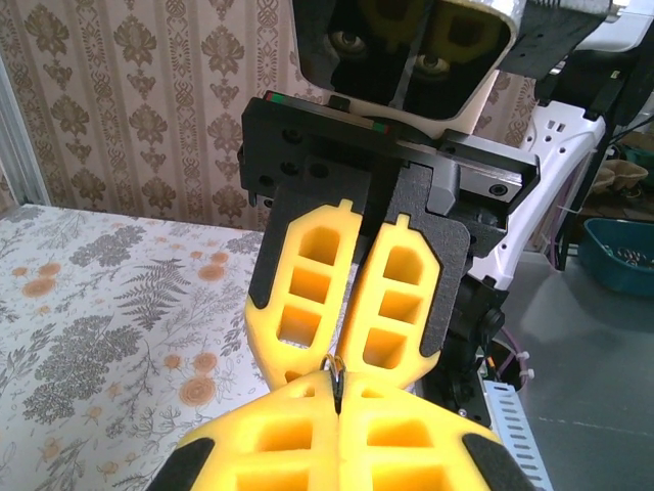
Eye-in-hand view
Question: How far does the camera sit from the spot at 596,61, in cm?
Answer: 36.6 centimetres

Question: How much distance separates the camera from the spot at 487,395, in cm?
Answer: 48.9 centimetres

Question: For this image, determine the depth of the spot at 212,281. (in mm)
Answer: 612 millimetres

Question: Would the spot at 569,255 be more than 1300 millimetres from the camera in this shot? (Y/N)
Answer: N

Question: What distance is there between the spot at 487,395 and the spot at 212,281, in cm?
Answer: 41.7 centimetres

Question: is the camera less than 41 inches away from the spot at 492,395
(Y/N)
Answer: Y

